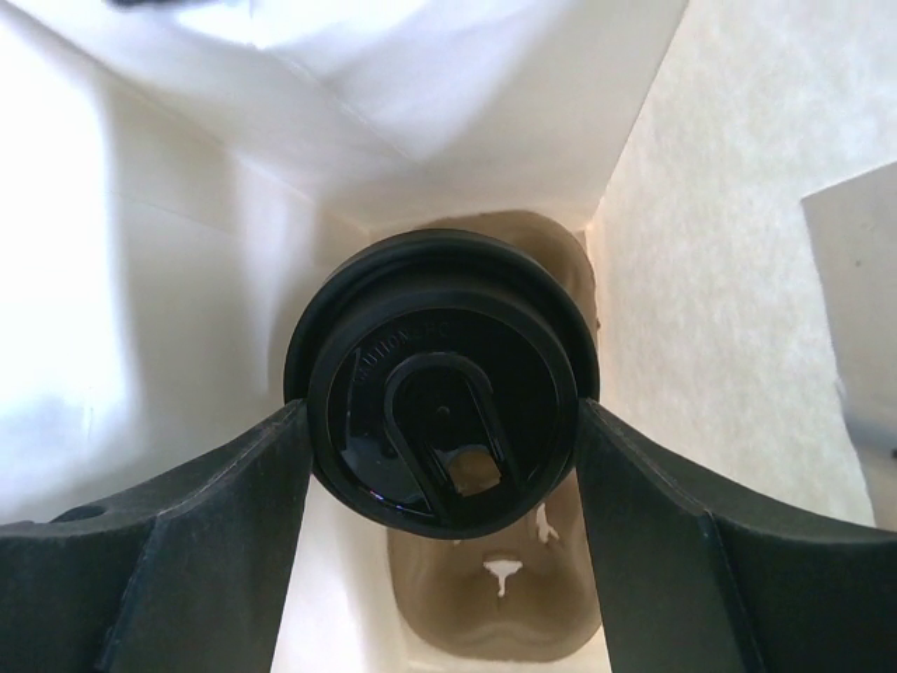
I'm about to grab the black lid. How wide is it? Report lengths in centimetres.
7.7

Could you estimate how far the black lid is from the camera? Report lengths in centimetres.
13.5

